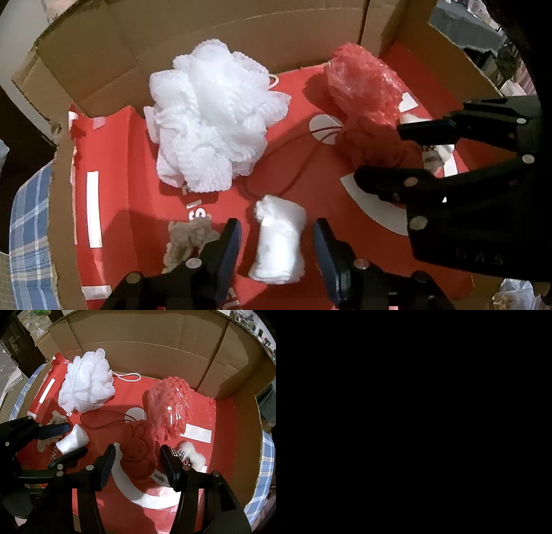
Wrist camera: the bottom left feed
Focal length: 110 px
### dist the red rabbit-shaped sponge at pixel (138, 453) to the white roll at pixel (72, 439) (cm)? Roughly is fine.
9 cm.

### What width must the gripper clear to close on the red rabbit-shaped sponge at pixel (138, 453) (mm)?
34 mm.

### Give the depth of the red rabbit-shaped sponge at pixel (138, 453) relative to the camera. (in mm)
105 mm.

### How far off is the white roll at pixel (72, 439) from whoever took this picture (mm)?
125 mm.

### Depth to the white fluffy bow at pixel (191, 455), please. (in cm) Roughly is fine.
12 cm.

